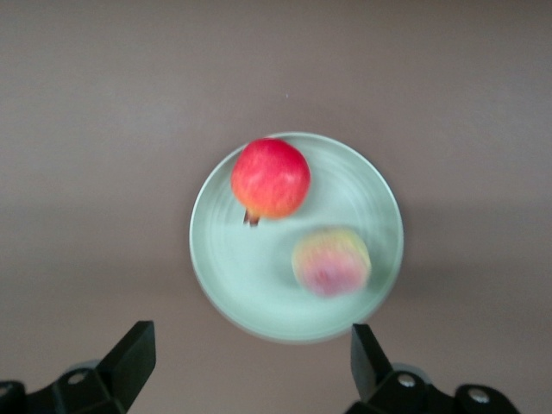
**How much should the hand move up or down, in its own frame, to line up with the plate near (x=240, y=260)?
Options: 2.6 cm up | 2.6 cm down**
2.6 cm down

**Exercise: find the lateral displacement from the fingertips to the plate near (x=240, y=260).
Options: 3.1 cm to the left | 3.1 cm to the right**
3.1 cm to the left

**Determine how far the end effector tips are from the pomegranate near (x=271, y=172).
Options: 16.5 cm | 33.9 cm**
16.5 cm

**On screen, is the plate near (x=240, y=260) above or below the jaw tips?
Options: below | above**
above

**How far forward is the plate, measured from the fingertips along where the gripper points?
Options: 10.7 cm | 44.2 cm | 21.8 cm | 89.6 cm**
21.8 cm

